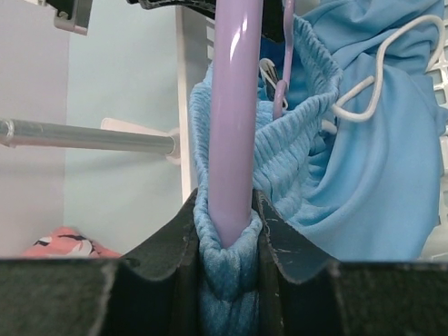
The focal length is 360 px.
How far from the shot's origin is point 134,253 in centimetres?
8.6

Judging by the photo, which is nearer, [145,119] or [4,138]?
[4,138]

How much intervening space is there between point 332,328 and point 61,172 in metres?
0.741

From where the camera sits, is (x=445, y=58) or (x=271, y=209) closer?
(x=271, y=209)

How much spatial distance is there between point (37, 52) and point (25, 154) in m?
0.203

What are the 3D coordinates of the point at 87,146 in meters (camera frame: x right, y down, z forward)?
(-0.150, -0.024, 0.395)

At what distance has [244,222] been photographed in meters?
0.102

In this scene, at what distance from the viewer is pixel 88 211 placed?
0.655 metres

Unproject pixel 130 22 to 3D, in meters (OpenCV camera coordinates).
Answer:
(-0.171, -0.266, 0.642)

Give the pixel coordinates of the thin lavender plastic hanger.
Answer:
[236, 73]

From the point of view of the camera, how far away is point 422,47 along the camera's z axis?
33.8 centimetres

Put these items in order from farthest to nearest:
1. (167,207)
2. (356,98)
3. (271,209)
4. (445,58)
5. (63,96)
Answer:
1. (63,96)
2. (167,207)
3. (445,58)
4. (356,98)
5. (271,209)

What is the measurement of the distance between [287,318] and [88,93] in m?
0.706

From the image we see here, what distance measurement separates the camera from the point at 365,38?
0.349 m

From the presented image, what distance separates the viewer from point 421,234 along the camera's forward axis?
0.269 m

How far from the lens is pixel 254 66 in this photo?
96mm

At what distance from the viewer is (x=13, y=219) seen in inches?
24.63

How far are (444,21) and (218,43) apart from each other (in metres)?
0.360
